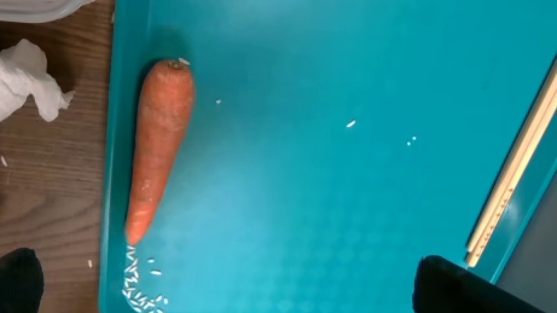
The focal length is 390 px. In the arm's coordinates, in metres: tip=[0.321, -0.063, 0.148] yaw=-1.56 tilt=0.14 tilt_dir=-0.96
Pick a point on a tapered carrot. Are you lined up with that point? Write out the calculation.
Tapered carrot: pixel (168, 94)
Spot straight below the gripper: (198, 93)
Gap right in the picture ≈ -0.017 m
Gap up in the picture ≈ 0.007 m
Picture right, in the arm's axes = (cos(yaw), sin(yaw)) = (cos(-1.56), sin(-1.56)) = (0.011, -1.000)
Picture up, in the arm's axes = (-sin(yaw), cos(yaw)) = (1.000, 0.011)
Move = gap right * picture right + gap up * picture up = -0.017 * (0.011, -1.000) + 0.007 * (1.000, 0.011) = (0.007, 0.017) m
New position = tip + move = (0.321, -0.063) + (0.007, 0.017) = (0.328, -0.046) m
Distance to move = sqrt(0.007^2 + 0.017^2) = 0.018 m
Lined up (within 0.02 m)? 0.018 < 0.02, so yes
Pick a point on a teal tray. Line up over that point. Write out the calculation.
Teal tray: pixel (366, 27)
Spot straight below the gripper: (198, 93)
Gap right in the picture ≈ 0.098 m
Gap up in the picture ≈ 0.040 m
Picture right, in the arm's axes = (cos(yaw), sin(yaw)) = (cos(-1.56), sin(-1.56)) = (0.011, -1.000)
Picture up, in the arm's axes = (-sin(yaw), cos(yaw)) = (1.000, 0.011)
Move = gap right * picture right + gap up * picture up = 0.098 * (0.011, -1.000) + 0.040 * (1.000, 0.011) = (0.041, -0.098) m
New position = tip + move = (0.321, -0.063) + (0.041, -0.098) = (0.362, -0.161) m
Distance to move = sqrt(0.041^2 + (-0.098)^2) = 0.106 m
Already lined up (within 0.02 m)? 0.106 >= 0.02, so no
